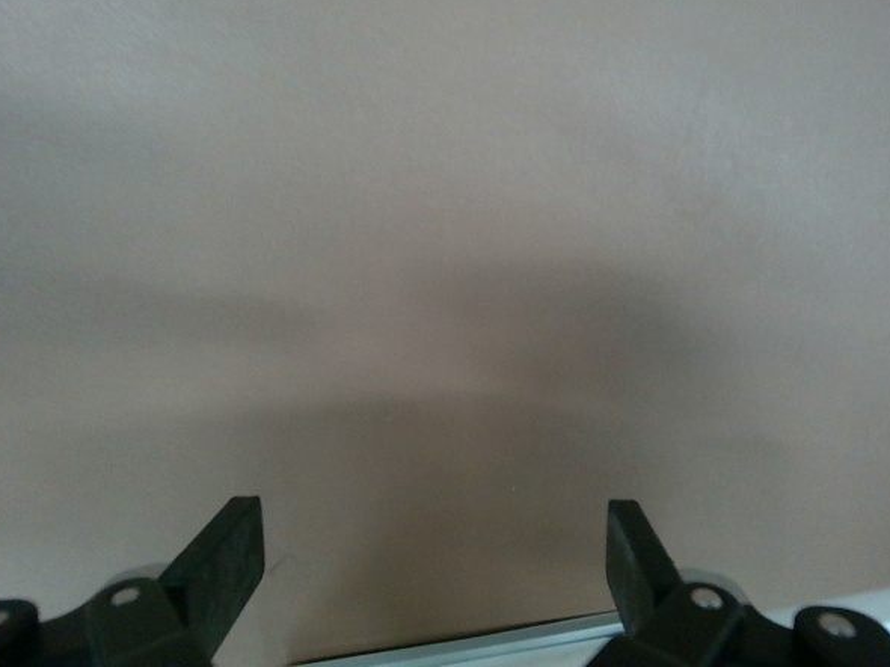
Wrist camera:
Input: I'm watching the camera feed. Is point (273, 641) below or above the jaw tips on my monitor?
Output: Point (273, 641) appears below the jaw tips in the image.
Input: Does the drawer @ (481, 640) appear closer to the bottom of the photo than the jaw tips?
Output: Yes.
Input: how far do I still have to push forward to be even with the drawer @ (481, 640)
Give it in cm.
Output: Still 22.9 cm.
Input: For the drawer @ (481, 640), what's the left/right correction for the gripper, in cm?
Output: Roughly 1.8 cm to the right for the drawer @ (481, 640).
